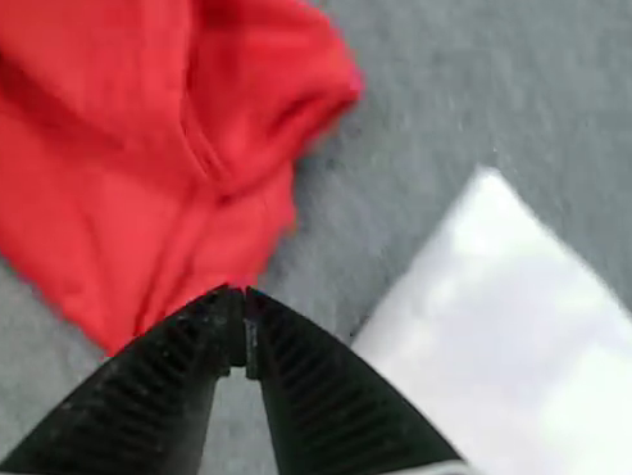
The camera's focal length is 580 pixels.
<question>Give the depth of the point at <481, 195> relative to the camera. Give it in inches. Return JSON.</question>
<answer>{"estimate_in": 10.0}</answer>
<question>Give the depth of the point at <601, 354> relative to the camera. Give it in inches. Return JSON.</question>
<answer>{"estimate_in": 10.9}</answer>
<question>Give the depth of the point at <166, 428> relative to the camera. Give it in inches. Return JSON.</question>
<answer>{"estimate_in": 3.5}</answer>
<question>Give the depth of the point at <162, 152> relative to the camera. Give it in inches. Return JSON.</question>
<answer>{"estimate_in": 7.8}</answer>
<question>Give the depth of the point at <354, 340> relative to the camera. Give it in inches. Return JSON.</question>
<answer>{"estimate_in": 10.4}</answer>
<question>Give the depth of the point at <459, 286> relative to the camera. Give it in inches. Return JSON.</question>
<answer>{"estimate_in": 9.8}</answer>
